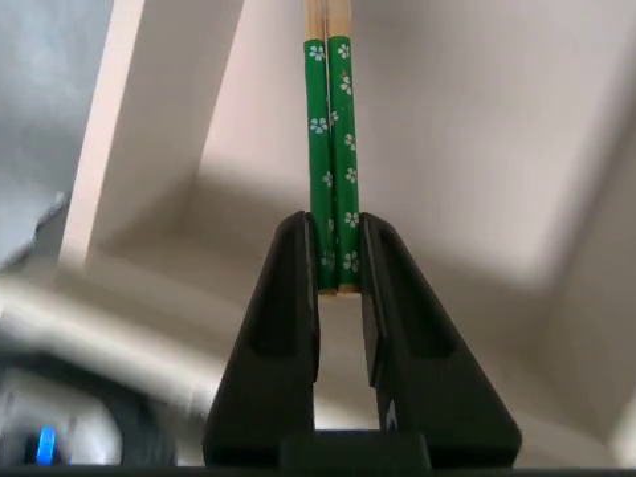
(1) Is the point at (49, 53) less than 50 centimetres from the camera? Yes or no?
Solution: no
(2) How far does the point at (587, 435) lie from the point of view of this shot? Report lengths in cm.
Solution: 24.4 centimetres
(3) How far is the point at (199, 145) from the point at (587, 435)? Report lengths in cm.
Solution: 32.4 centimetres
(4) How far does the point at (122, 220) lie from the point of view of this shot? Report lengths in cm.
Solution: 25.9 centimetres
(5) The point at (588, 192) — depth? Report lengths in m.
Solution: 0.338 metres
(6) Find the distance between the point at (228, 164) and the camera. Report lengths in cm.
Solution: 35.8 centimetres
